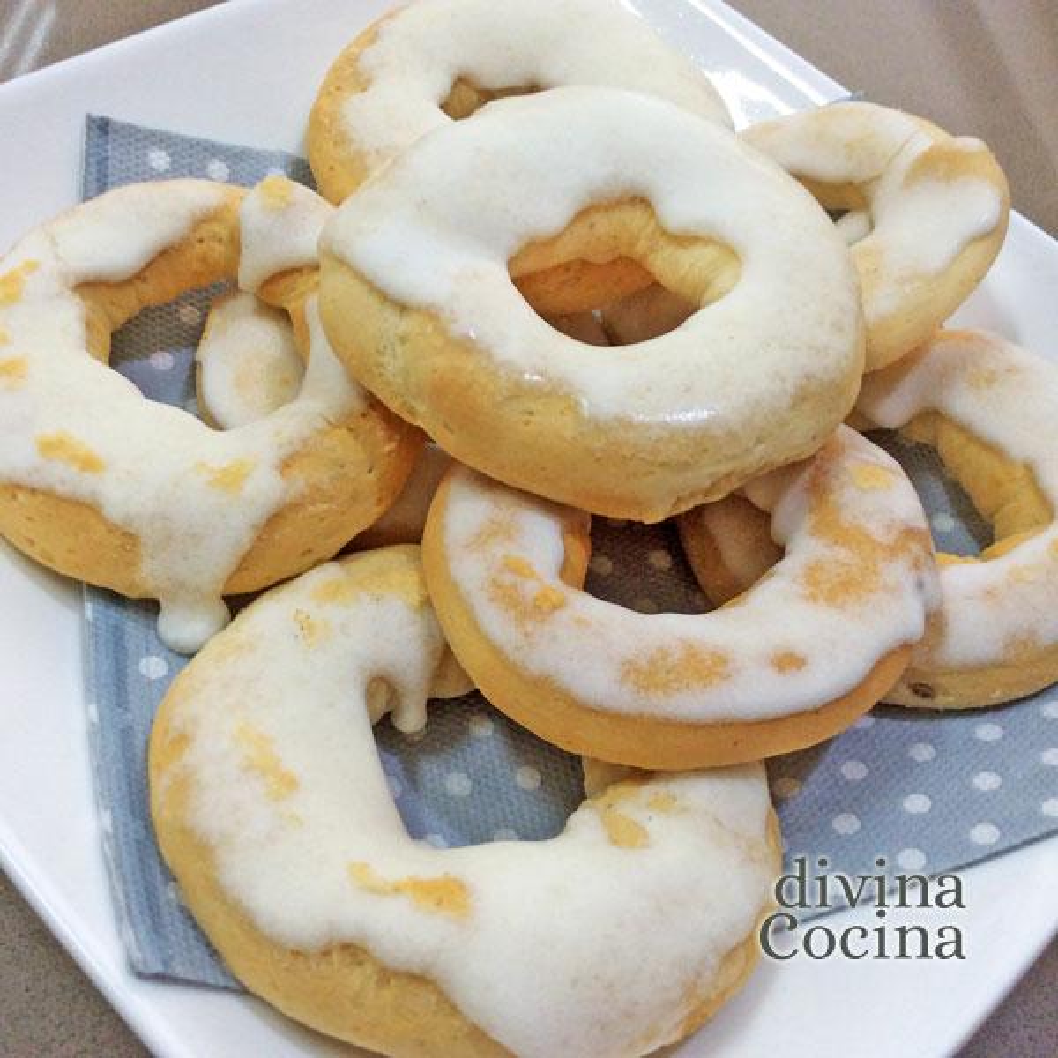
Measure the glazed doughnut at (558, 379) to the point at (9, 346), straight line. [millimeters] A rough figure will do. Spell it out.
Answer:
ninety-eight millimetres
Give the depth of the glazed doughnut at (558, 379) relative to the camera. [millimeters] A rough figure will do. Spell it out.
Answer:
three hundred nine millimetres
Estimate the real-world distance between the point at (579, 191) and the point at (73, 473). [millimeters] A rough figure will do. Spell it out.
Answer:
ninety-three millimetres
